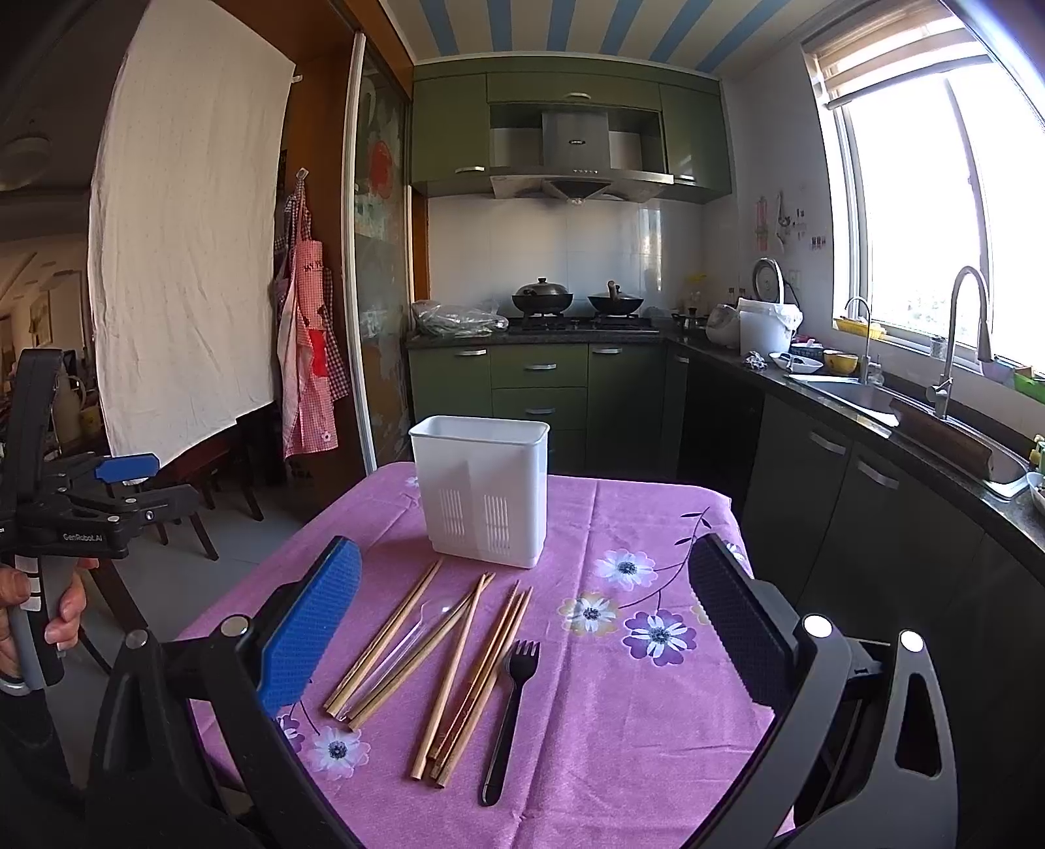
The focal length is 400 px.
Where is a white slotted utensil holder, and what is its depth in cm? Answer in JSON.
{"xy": [483, 490], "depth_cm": 41.3}
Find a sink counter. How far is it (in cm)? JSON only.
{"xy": [837, 410], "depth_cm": 70.2}
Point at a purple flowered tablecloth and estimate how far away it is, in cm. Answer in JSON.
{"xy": [621, 718], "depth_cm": 25.0}
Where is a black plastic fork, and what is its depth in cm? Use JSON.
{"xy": [510, 712], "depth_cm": 26.2}
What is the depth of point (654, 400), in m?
1.954
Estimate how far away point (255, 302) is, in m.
1.107
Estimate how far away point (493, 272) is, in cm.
223.8
